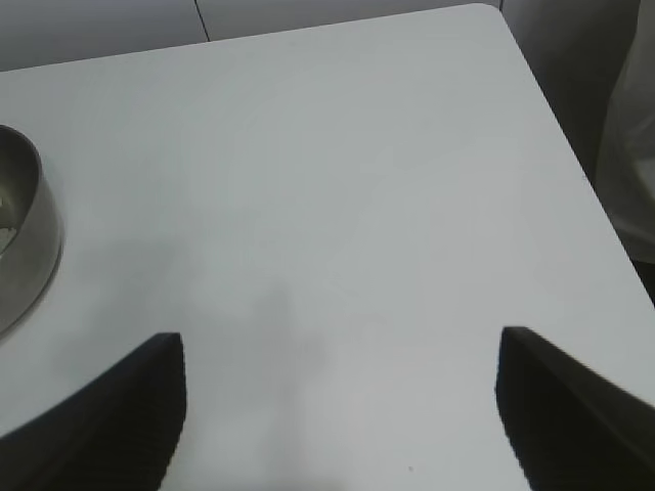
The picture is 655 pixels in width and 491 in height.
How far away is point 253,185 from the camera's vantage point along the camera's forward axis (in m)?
0.44

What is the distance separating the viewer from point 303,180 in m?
0.44

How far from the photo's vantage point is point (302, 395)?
0.32 m

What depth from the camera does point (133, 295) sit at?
37.7 cm

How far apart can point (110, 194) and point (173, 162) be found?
60 millimetres

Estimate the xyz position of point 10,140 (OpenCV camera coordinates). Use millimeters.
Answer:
(-242, -71, 400)

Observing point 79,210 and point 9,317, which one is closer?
point 9,317

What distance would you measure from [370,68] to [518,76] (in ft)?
0.47

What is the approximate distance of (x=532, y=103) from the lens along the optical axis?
18.57 inches

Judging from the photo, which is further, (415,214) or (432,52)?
(432,52)

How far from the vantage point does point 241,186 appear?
43.9 cm

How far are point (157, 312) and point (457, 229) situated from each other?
0.735ft

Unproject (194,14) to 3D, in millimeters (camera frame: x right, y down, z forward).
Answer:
(-149, -240, 579)

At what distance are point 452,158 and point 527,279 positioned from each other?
0.13 meters

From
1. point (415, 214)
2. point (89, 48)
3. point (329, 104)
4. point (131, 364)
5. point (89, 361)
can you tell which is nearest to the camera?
point (131, 364)

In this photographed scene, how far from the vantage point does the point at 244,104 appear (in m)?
0.51

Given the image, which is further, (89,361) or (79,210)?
(79,210)

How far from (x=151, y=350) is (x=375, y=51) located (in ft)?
1.64

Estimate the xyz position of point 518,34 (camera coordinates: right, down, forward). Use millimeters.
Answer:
(223, -238, 629)

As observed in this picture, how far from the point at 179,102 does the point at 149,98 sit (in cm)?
3.3

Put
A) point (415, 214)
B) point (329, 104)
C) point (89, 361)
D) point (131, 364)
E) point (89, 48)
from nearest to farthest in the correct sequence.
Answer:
point (131, 364)
point (89, 361)
point (415, 214)
point (329, 104)
point (89, 48)

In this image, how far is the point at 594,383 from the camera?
92 millimetres

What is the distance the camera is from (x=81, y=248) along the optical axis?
1.345 ft
